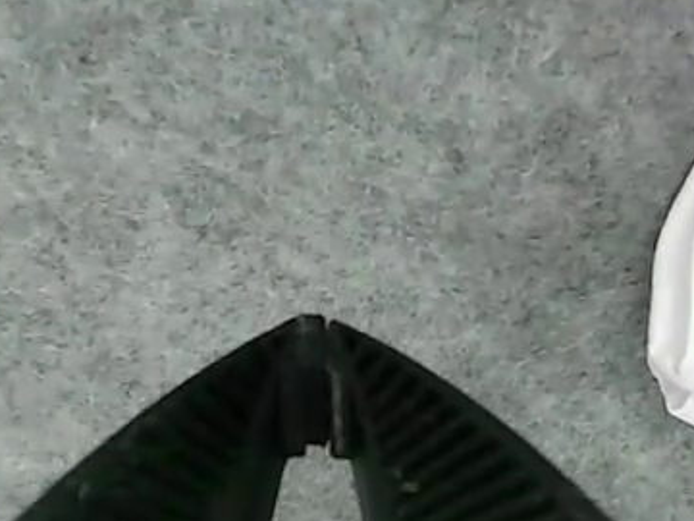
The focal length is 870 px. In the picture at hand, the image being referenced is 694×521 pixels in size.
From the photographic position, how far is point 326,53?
0.154m

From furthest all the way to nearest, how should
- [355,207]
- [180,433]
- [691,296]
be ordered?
[355,207], [691,296], [180,433]

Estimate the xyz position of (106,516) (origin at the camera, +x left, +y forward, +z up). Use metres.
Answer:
(0.024, 0.091, -0.026)

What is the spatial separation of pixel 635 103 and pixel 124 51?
0.302ft

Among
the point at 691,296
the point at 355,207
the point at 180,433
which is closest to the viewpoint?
the point at 180,433

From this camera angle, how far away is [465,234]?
0.166 m

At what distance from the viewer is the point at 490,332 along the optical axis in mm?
174

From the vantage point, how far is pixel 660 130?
157mm

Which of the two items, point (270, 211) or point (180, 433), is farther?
point (270, 211)

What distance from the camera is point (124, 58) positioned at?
0.155m

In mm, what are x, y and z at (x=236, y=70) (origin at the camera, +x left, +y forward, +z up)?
(20, 155, 34)

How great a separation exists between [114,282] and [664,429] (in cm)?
11.4

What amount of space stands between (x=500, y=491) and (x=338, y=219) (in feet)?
0.261

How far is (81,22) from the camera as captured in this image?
0.501 feet

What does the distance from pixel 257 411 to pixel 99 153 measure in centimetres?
7.2

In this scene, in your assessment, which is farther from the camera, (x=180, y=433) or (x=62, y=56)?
(x=62, y=56)

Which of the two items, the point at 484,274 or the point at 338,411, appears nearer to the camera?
the point at 338,411

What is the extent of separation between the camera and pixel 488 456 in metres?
0.101

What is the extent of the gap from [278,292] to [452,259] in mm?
34

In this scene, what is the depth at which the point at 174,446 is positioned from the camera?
0.338 ft

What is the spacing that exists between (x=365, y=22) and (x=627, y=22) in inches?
1.80

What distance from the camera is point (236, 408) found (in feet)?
0.367

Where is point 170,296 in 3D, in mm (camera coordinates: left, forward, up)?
(35, 174, -7)
